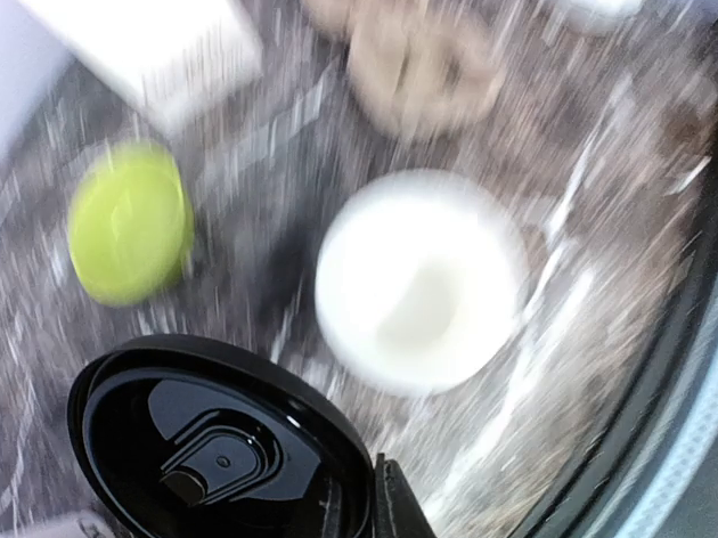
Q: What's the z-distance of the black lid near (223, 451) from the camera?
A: 0.095 m
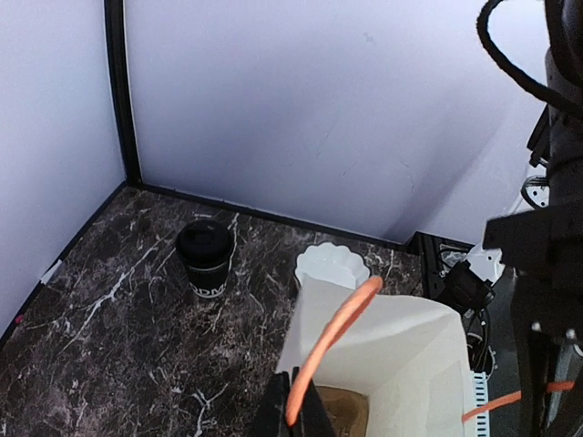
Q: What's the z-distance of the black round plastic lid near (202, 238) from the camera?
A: 0.447 m
